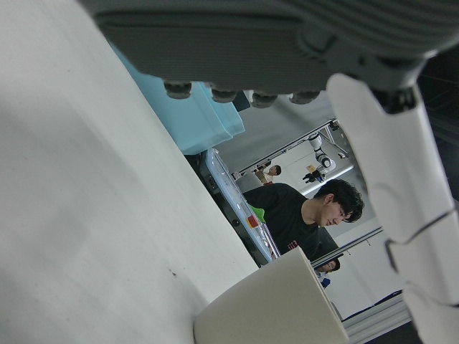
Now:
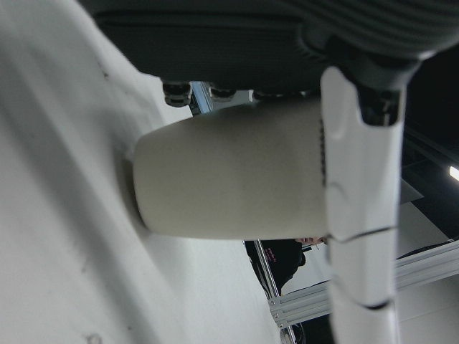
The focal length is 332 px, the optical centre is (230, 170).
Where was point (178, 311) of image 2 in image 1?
out of view
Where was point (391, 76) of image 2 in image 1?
on the gripper
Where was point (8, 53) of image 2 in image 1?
[146, 329]
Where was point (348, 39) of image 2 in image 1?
on the gripper
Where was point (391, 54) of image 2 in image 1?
on the gripper
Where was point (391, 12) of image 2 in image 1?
on the gripper
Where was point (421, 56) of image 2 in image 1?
on the gripper
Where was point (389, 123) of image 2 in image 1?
on the gripper
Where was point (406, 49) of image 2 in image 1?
on the gripper
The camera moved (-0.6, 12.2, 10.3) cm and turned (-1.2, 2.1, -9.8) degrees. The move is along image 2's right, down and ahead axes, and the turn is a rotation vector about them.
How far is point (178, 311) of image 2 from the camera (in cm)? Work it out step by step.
Same point in image 1: out of view, so can't triangulate
Depth by eye ≈ 17.5 cm
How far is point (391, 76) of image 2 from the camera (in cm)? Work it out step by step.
Same point in image 1: it moves with the camera, so can't triangulate
Depth by eye ≈ 6.8 cm
